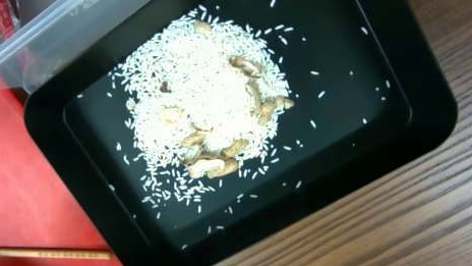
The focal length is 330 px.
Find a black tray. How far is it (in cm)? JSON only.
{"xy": [354, 150], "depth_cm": 26.6}
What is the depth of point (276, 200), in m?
0.282
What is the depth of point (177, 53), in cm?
26.1
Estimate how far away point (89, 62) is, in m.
0.248
